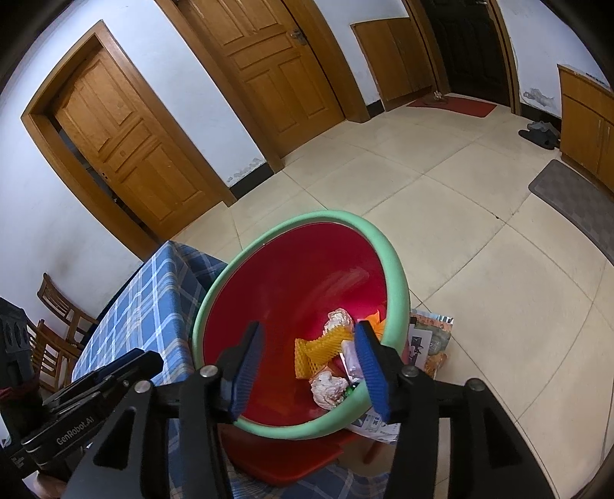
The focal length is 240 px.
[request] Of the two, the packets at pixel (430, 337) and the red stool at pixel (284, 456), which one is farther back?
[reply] The packets
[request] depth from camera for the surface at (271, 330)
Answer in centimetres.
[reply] 37.2 cm
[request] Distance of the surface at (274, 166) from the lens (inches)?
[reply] 66.1 in
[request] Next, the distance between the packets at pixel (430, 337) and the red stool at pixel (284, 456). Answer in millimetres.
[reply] 290 mm
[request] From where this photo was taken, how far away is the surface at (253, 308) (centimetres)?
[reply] 33.8 cm
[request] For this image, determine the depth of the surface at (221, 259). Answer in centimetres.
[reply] 132.2 cm
